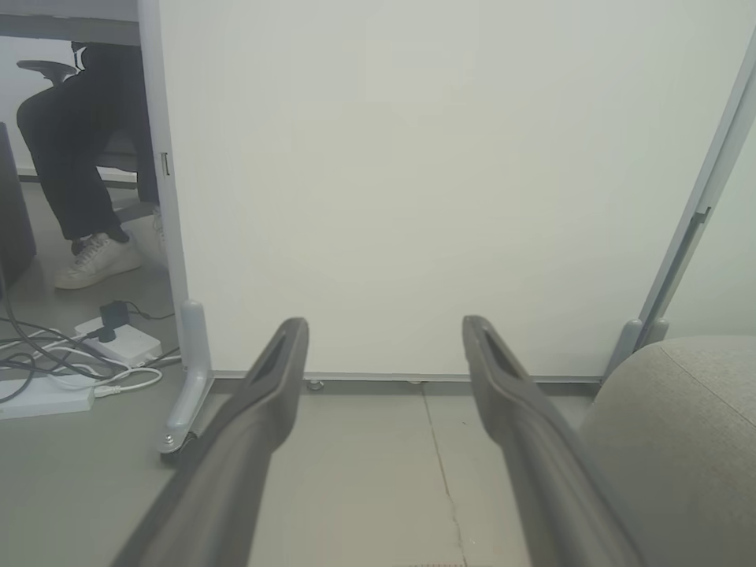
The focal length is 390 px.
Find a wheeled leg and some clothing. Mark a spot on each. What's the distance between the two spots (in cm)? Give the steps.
Wheeled leg: pixel (176, 435), depth ≈ 63.4 cm
Clothing: pixel (93, 107), depth ≈ 100.4 cm
Gap across the image ≈ 84.4 cm
Depth gap = 100.4 - 63.4 = 37.0 cm
Distance = √(gap across the image² + depth gap²) = √(84.4² + 37.0²) = 92.2 cm
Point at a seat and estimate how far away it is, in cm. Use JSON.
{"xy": [117, 158], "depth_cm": 110.5}
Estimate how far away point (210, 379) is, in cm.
76.0
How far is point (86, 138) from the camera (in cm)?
103.0
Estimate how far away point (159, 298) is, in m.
1.169
